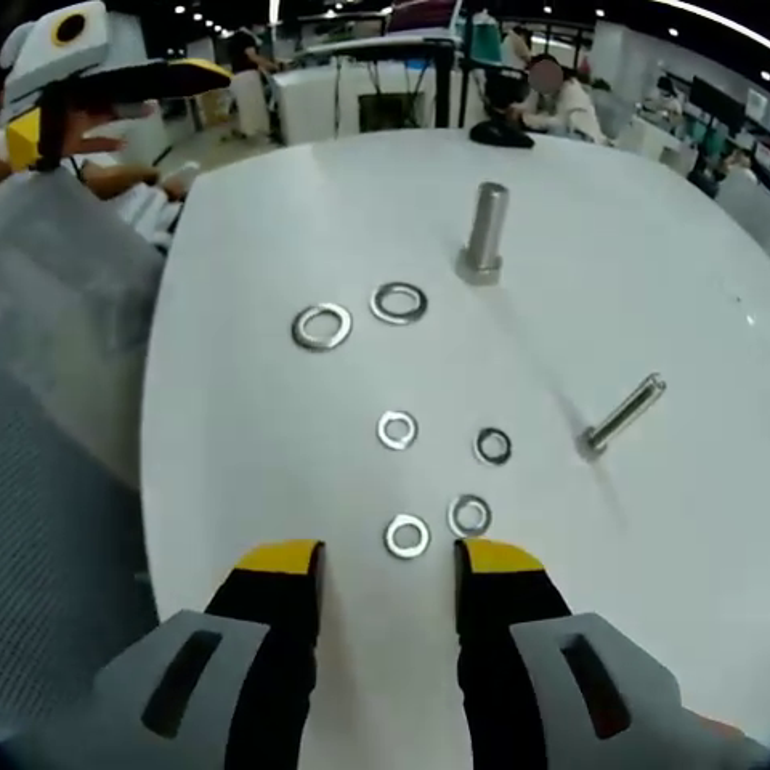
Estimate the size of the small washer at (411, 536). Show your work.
Physical span: about 1.8 cm
Edge pixels: (385, 536), (429, 536)
Apparent span = 429 - 385 = 44 px
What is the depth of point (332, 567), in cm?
12.4
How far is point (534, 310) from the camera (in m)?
0.19
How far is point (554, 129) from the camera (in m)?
1.25
